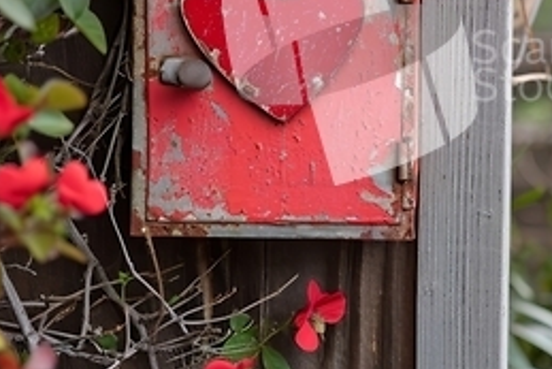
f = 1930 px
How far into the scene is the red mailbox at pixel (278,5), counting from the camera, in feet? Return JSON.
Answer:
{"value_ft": 4.5}
